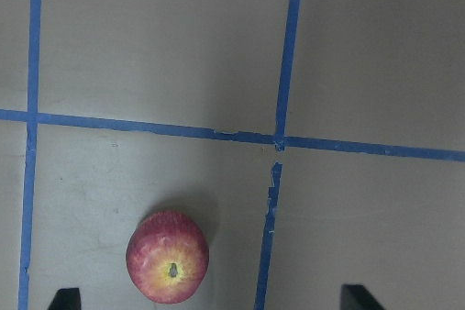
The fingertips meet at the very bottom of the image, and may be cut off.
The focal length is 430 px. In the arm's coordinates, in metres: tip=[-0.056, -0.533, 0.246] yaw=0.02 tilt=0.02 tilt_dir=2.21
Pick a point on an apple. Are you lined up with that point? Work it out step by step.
Apple: at (167, 253)
Spot straight below the gripper: (193, 176)
Error right in the image ≈ -0.025 m
Error up in the image ≈ -0.055 m
Image right, in the arm's axes = (cos(yaw), sin(yaw)) = (cos(0.02), sin(0.02)) = (1.000, 0.020)
Image up, in the arm's axes = (-sin(yaw), cos(yaw)) = (-0.020, 1.000)
Move = error right × image right + error up × image up = -0.025 × (1.000, 0.020) + (-0.055) × (-0.020, 1.000) = (-0.024, -0.056) m
Goal = tip + move = (-0.056, -0.533) + (-0.024, -0.056) = (-0.080, -0.589) m
Distance to move = √((-0.024)² + (-0.056)²) = 0.061 m
Lined up (within 0.02 m)? 0.061 ≥ 0.02, so no
